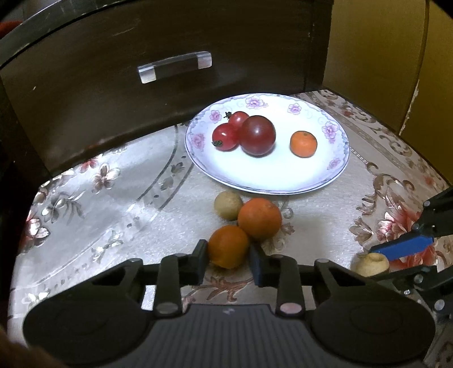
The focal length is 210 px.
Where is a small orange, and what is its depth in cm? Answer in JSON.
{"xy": [302, 143], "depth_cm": 21.3}
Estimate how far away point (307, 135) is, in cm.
21.3
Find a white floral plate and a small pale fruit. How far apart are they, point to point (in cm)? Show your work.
White floral plate: pixel (277, 173), depth ≈ 21.4 cm
Small pale fruit: pixel (228, 202), depth ≈ 17.5 cm
Offset across the image ≈ 5.8 cm
Depth offset = 21.4 - 17.5 = 3.9 cm
Straight-line distance = sqrt(offset across the image^2 + depth offset^2) = sqrt(5.8^2 + 3.9^2) = 7.0 cm
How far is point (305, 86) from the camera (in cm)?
32.9
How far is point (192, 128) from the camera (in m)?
0.230
